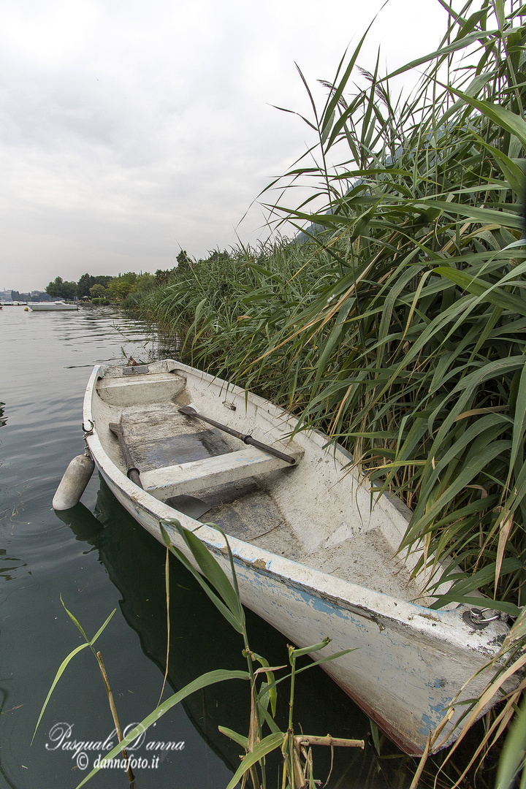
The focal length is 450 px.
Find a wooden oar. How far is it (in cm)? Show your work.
Location: (238, 435)
Endpoints: (180, 407), (295, 462)
Apparent span = √((295 − 180)² + (462 − 407)²) = 127 px
Real span ≈ 112.9 cm
Distance = focal length × real span / apparent span = 450 × 112.9 / 127 = 400.0 cm
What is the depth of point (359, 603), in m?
1.90
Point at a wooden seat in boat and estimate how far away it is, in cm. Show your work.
Location: (211, 472)
Endpoints: (144, 486), (301, 453)
Apparent span = √((301 − 144)² + (486 − 453)²) = 160 px
Real span ≈ 120.7 cm
Distance = focal length × real span / apparent span = 450 × 120.7 / 160 = 339.5 cm
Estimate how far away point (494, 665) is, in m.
1.68
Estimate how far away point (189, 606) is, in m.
2.98
